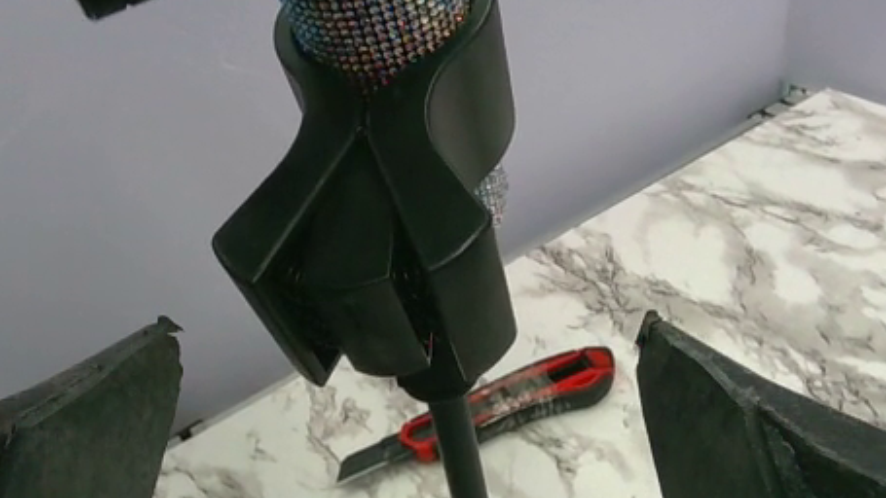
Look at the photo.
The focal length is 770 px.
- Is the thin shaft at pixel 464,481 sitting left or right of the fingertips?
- Right
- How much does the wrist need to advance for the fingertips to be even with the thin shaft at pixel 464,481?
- 1.1 cm
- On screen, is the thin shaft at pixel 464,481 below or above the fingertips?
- Below
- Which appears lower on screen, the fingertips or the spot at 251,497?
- The spot at 251,497
